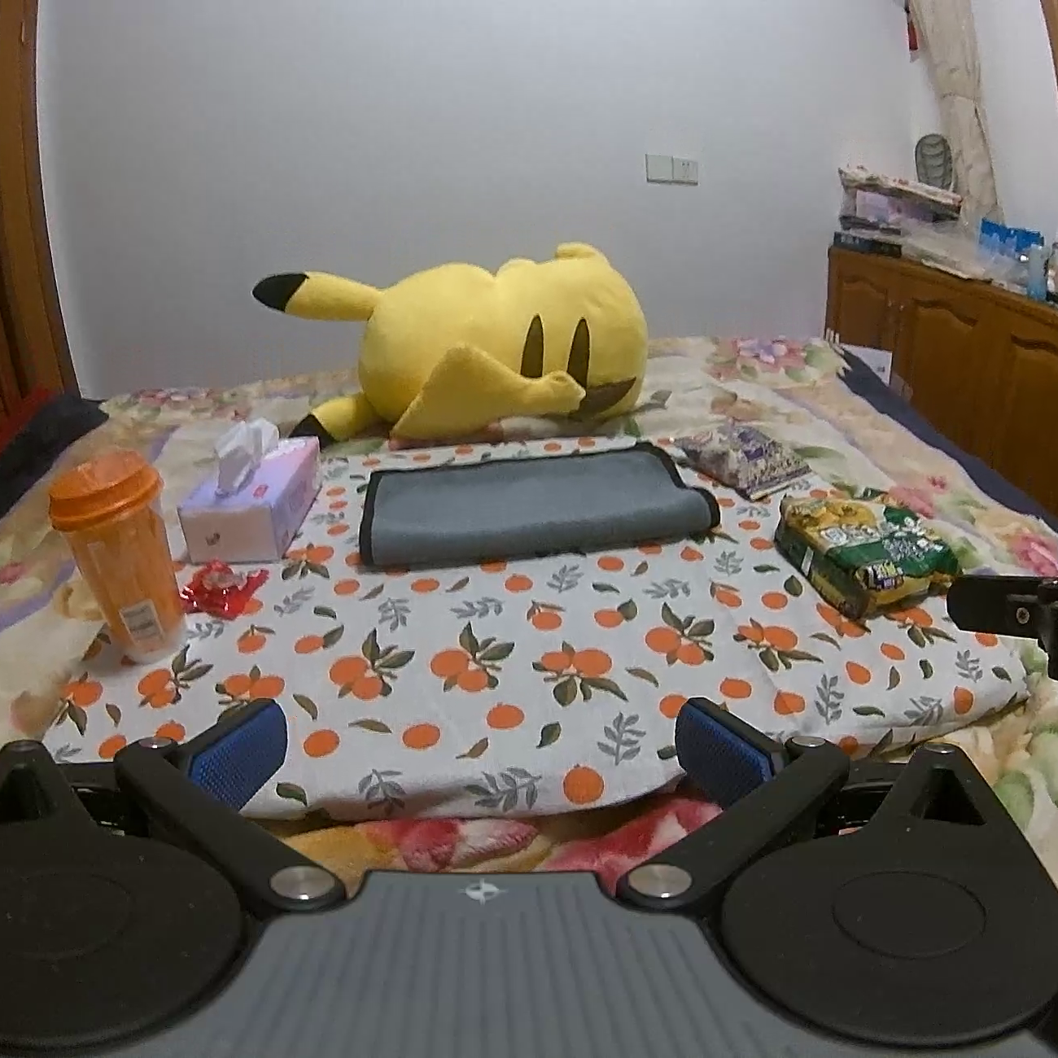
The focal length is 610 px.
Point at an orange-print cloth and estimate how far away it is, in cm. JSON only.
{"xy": [479, 675], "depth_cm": 36.6}
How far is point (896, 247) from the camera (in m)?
1.30
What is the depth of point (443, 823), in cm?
28.2
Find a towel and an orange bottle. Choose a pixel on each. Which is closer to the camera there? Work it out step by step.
Towel: pixel (532, 509), depth ≈ 52.1 cm
Orange bottle: pixel (113, 561), depth ≈ 33.5 cm
Comparison: 33.5 < 52.1
Closer to the camera: orange bottle
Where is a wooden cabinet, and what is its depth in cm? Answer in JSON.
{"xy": [984, 391], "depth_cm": 107.3}
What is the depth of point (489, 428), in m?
0.76
